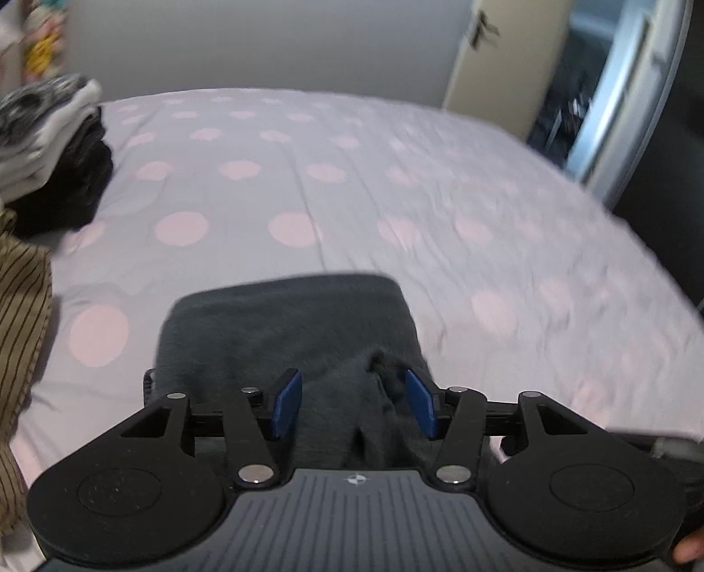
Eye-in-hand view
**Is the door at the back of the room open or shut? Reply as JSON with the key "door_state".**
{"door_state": "open"}

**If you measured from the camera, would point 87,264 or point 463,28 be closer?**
The closer one is point 87,264.

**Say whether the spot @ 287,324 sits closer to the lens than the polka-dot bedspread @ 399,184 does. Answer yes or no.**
yes

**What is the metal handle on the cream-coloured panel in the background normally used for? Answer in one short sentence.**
It is normally used to open and close a door.

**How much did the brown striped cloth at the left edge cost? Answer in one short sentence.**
The photo can't tell us what the striped cloth cost.

